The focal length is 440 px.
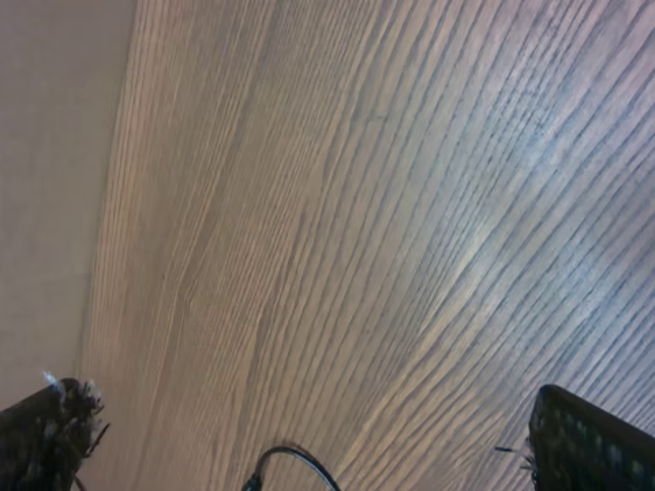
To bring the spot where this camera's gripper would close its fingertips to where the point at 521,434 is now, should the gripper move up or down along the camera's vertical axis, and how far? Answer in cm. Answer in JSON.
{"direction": "down", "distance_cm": 8.1}

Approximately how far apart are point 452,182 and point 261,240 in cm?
16.7

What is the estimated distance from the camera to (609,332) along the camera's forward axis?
0.773 ft

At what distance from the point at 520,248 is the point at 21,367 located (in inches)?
23.24

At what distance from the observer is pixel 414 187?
0.932ft

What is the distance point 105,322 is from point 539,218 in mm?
500

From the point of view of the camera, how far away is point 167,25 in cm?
39.1

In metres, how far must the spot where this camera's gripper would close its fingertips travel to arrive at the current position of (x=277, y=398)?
0.31

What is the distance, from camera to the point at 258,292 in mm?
379

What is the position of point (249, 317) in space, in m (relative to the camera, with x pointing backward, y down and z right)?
(-0.391, 0.063, -0.069)

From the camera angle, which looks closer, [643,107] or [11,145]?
[643,107]

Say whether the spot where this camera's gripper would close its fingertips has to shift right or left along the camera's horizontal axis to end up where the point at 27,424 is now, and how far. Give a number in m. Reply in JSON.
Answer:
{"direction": "left", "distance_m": 0.047}

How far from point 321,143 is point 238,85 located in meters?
0.10

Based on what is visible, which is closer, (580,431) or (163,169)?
(580,431)

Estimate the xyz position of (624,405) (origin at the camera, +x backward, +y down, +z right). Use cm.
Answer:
(-23.7, 8.5, 15.8)

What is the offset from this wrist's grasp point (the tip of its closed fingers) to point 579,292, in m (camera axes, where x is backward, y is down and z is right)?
(-0.146, -0.009, 0.138)

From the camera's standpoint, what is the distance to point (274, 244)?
36.0 centimetres

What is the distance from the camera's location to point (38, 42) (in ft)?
1.23

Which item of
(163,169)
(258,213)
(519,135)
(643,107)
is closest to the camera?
(643,107)

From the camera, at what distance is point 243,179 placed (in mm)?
367

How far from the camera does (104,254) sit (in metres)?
0.52

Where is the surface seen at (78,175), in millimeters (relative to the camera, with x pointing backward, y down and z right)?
(-466, -75, -267)

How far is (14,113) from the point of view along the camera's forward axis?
1.275ft

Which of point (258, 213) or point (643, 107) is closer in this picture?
point (643, 107)

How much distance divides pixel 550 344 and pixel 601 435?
0.650ft

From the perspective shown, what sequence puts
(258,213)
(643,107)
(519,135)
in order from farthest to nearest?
1. (258,213)
2. (519,135)
3. (643,107)

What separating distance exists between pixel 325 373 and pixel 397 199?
0.15m
